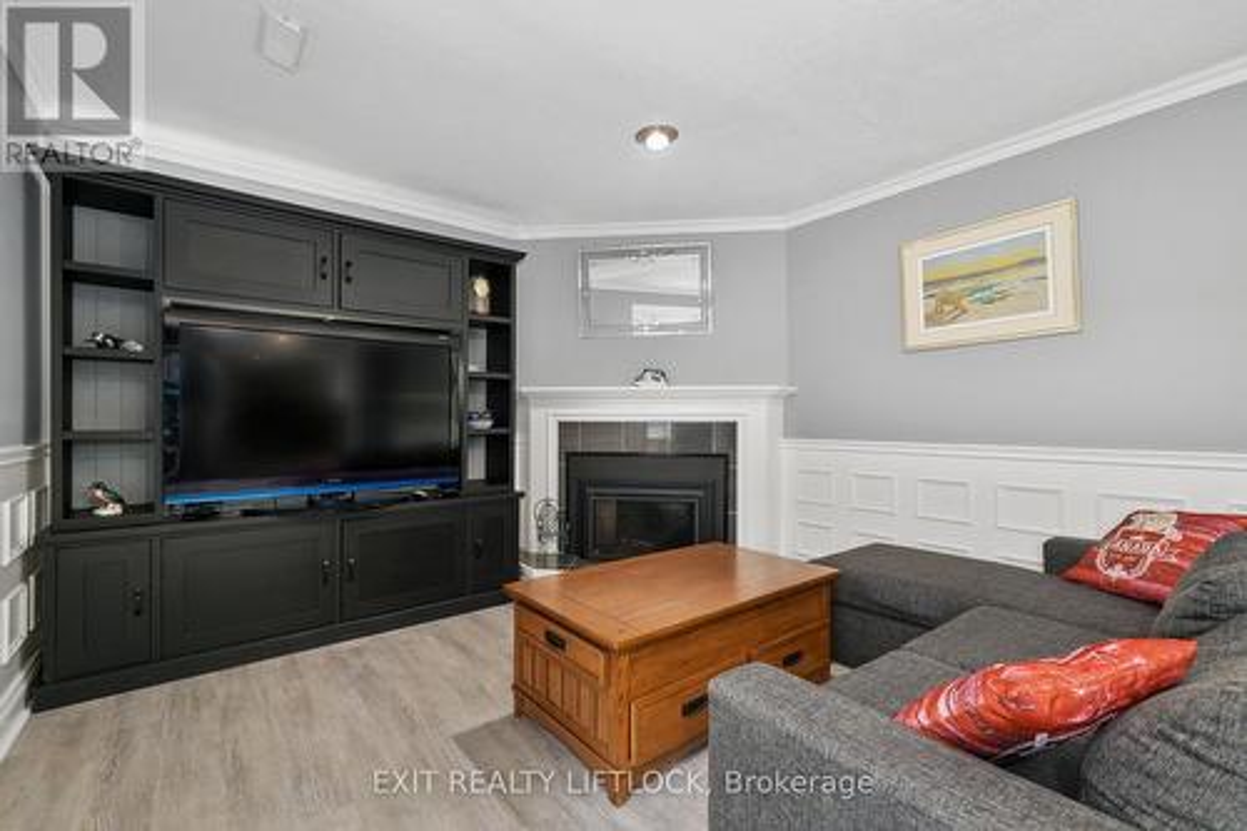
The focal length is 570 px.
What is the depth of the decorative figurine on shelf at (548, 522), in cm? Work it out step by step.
Edge pixels: (548, 497), (548, 554)
True size ≈ 38.7 cm
Size in the image = 554 - 497 = 57 px
Depth = focal length × true size / size in the image = 570 × 38.7 / 57 = 387.0 cm
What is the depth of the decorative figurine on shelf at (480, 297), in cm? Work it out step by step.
Edge pixels: (480, 274), (479, 315)
True size ≈ 26.0 cm
Size in the image = √((480 - 479)² + (315 - 274)²) = 41 px
Depth = focal length × true size / size in the image = 570 × 26.0 / 41 = 361.5 cm
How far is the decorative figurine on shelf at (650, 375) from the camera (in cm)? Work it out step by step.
Edge pixels: (632, 380), (669, 381)
True size ≈ 24.6 cm
Size in the image = √((669 - 632)² + (381 - 380)²) = 37 px
Depth = focal length × true size / size in the image = 570 × 24.6 / 37 = 379.0 cm
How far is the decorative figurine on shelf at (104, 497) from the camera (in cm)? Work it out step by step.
Edge pixels: (90, 499), (123, 499)
True size ≈ 14.1 cm
Size in the image = 123 - 90 = 33 px
Depth = focal length × true size / size in the image = 570 × 14.1 / 33 = 243.5 cm
